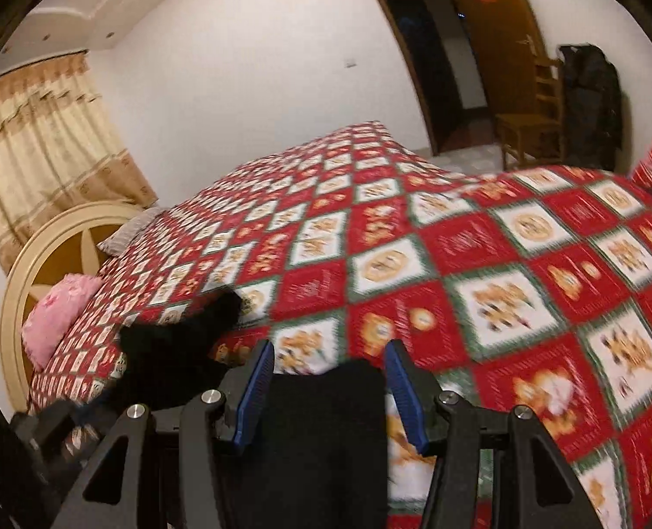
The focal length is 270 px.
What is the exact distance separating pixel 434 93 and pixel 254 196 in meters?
3.56

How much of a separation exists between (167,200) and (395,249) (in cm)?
252.7

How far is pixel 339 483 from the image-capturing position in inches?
4.96

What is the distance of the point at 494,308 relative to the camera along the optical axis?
191 millimetres

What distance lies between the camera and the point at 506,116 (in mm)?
1282

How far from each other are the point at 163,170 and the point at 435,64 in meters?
3.71

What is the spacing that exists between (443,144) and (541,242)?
106.19 inches

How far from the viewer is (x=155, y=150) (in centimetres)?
206.9

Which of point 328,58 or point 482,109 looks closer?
point 328,58

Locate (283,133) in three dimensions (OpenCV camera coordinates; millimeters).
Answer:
(-367, -1141, 2106)

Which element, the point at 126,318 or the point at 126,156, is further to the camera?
the point at 126,156

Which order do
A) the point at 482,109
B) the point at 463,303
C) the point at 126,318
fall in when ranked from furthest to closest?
1. the point at 482,109
2. the point at 126,318
3. the point at 463,303

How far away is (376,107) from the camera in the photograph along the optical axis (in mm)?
1990

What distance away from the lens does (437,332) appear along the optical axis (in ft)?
0.64

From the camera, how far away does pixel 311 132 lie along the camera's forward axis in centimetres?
211.5

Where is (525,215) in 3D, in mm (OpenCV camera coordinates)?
(252, -65, 264)

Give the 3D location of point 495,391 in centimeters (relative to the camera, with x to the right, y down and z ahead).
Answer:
(11.4, 8.4, 13.8)

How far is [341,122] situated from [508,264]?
2.22 m

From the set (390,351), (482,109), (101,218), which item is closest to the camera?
(390,351)

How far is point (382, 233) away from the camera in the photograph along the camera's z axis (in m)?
0.37

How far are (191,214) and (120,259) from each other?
589 millimetres

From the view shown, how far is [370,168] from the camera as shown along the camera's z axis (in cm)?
61.1

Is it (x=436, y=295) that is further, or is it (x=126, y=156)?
(x=126, y=156)
